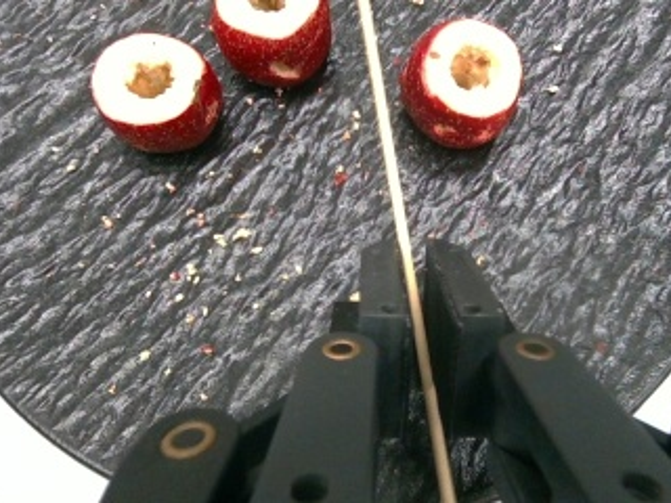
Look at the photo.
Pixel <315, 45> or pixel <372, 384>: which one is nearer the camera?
pixel <372, 384>
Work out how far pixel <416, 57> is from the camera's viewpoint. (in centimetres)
11.1 cm
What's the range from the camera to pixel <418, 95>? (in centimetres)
11.1 cm
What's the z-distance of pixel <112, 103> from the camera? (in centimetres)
11.0 cm
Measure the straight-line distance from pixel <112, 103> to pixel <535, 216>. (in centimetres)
10.8 cm
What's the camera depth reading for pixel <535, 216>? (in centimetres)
11.5 cm
